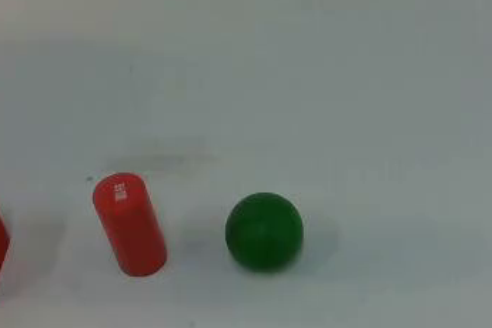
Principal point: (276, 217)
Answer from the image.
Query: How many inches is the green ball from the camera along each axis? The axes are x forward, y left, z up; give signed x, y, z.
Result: (18.2, 0.3, -0.3)
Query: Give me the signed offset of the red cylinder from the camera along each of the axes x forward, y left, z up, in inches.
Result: (17.8, 3.1, 0.2)
